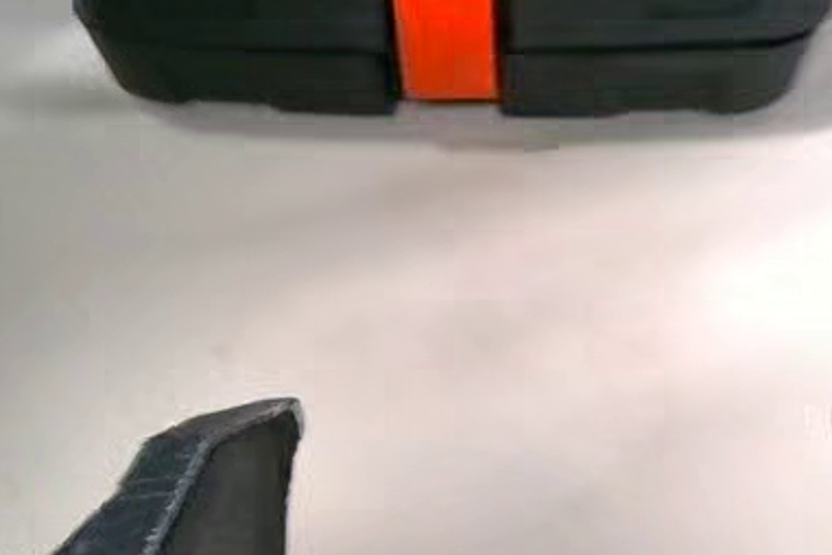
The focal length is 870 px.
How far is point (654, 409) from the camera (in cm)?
18.5
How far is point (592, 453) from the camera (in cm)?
17.8
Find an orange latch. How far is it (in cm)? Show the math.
Pixel: (444, 20)
Edge pixels: (399, 35), (495, 32)
Span in the image = √((495 - 399)² + (35 - 32)²) = 96 px
Physical span ≈ 2.6 cm
Distance = focal length · physical span / span in the image = 870 · 2.6 / 96 = 23.6 cm
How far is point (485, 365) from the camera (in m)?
0.197
